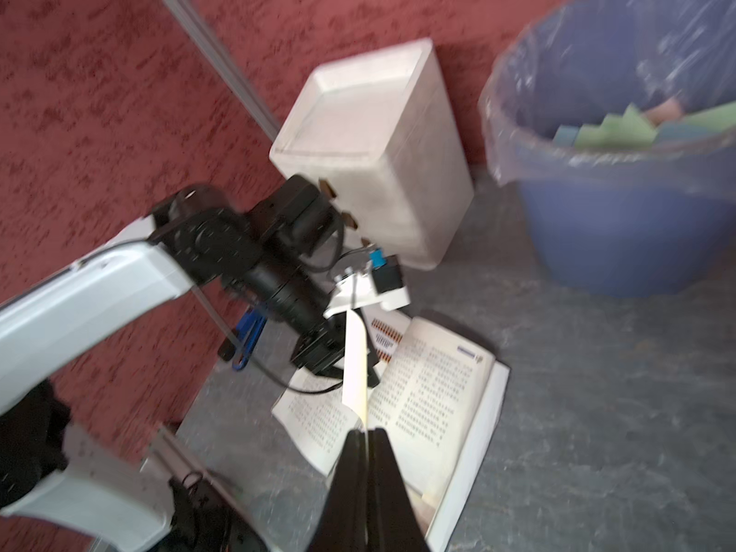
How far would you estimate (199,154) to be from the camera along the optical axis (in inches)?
28.45

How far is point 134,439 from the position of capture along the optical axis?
682 mm

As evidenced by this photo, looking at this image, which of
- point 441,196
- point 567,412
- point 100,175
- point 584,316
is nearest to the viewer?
point 567,412

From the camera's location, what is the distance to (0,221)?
492mm

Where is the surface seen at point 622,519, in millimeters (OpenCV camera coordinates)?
(263, 234, 327)

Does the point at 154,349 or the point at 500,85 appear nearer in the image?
the point at 500,85

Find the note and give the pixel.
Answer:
(353, 368)

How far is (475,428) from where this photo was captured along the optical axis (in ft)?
1.371

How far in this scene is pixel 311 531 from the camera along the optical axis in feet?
1.500

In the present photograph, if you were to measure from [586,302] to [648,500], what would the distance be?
0.213 metres

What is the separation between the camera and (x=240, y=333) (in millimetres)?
680

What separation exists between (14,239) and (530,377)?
838 millimetres

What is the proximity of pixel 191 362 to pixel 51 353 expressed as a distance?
569mm

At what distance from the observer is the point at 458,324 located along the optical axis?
20.18 inches

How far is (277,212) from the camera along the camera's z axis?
1.040ft

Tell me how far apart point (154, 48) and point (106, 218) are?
34.4cm

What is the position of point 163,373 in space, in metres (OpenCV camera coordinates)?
(-0.473, 0.210, 0.710)

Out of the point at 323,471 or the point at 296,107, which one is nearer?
the point at 323,471
